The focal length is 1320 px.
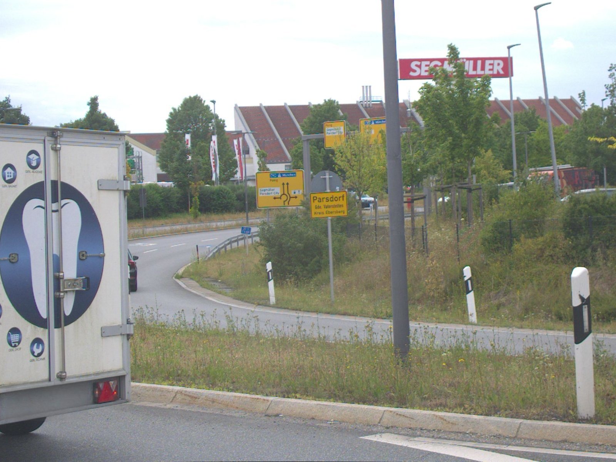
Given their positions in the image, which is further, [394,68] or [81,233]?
[394,68]

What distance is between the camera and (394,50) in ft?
38.9

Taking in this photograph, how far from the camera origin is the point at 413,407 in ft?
32.1

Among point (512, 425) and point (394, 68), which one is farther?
point (394, 68)

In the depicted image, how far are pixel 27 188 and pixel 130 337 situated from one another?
1.27m

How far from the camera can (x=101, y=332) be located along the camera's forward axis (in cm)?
789

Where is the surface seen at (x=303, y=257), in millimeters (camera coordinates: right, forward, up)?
(-142, 43759, -886)

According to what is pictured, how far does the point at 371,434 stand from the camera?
919cm

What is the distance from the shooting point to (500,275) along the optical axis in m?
29.6

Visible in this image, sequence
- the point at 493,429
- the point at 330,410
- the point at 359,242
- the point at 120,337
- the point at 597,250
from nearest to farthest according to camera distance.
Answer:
the point at 120,337 < the point at 493,429 < the point at 330,410 < the point at 597,250 < the point at 359,242

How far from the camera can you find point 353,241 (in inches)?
1718

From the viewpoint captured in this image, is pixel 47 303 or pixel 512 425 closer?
pixel 47 303

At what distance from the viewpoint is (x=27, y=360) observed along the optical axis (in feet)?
24.7

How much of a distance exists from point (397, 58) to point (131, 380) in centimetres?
481

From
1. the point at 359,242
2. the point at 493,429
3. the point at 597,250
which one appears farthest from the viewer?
the point at 359,242

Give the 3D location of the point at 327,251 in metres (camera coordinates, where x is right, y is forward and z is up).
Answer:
(0.63, 43.78, -0.67)

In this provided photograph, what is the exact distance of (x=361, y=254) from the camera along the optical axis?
4406cm

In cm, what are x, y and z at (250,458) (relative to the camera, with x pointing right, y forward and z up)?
(-36, 838, -144)

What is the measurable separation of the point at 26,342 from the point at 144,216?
1242mm

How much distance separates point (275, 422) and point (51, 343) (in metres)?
2.61

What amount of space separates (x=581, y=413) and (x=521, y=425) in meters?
0.51

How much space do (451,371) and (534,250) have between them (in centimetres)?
1790

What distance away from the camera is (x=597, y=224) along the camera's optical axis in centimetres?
2869
